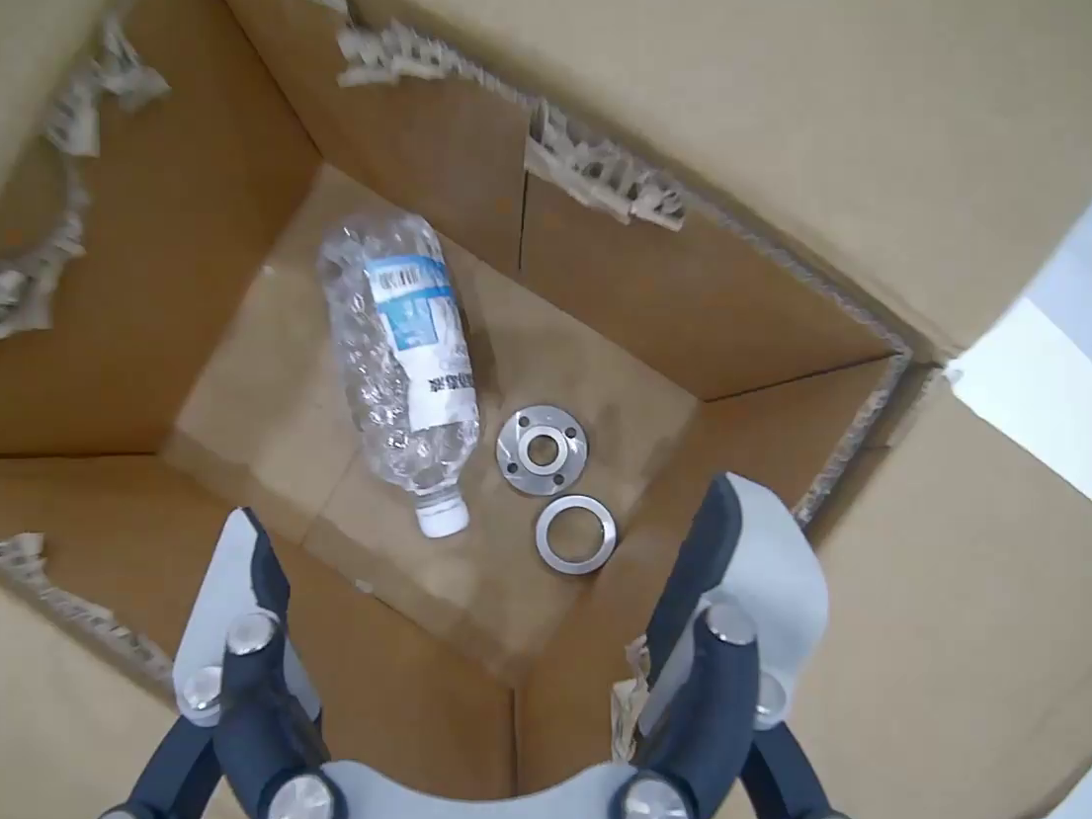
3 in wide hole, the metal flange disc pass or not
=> Yes.
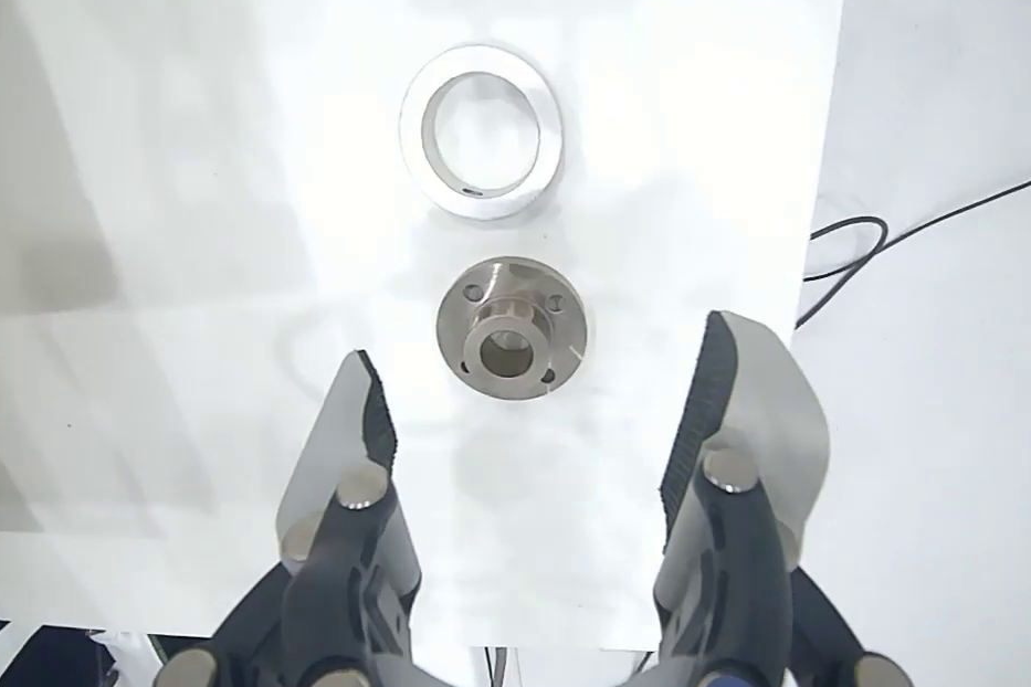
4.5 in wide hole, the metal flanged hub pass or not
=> Yes.
